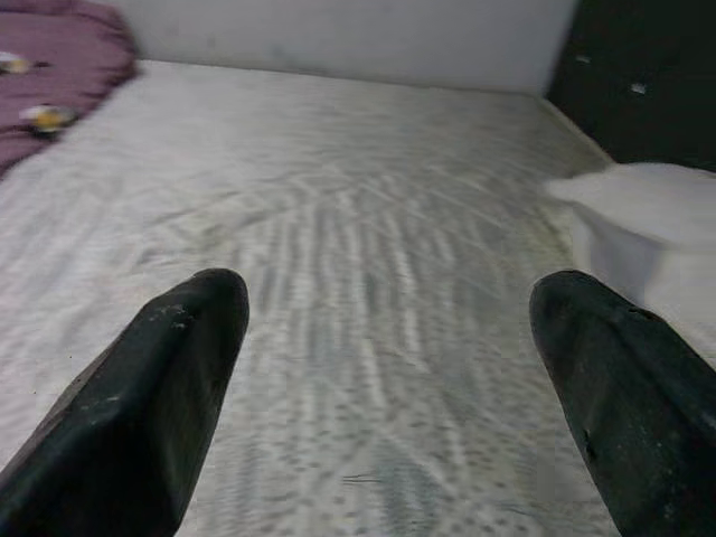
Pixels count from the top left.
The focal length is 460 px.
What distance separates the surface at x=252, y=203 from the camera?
It's roughly 756 millimetres from the lens.
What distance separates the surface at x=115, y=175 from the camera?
It's roughly 784 millimetres from the lens.
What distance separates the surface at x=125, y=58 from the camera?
It's roughly 1117 millimetres from the lens.
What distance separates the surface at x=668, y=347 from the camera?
It's roughly 66 millimetres from the lens.
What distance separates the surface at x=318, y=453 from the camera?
It's roughly 428 millimetres from the lens.
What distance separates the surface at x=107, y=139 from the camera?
It's roughly 879 millimetres from the lens.
